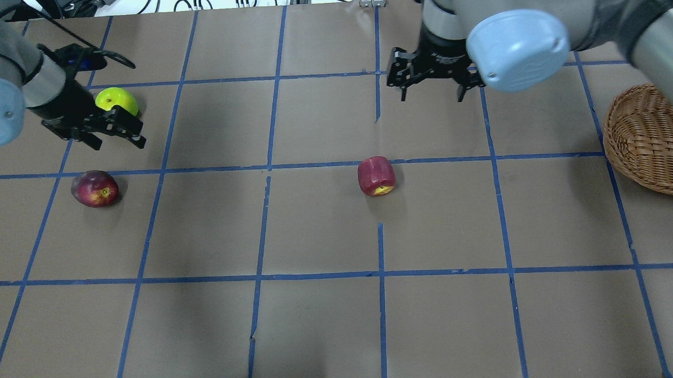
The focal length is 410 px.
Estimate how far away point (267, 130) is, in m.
0.938
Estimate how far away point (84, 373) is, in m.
0.741
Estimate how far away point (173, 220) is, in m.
0.857
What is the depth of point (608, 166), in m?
0.850
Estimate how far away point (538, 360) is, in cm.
71.2
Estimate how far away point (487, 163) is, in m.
0.865
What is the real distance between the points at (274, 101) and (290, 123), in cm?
7.3
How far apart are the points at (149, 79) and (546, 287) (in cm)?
102.3
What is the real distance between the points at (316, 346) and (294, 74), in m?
0.616
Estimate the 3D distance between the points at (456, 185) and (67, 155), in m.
0.889
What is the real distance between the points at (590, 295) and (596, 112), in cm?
40.2
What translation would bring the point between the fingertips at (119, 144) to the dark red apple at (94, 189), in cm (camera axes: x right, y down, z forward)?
-8.5, 8.7, 5.8
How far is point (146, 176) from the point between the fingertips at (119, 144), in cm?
15.4
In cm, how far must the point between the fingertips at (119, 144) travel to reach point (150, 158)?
15.9
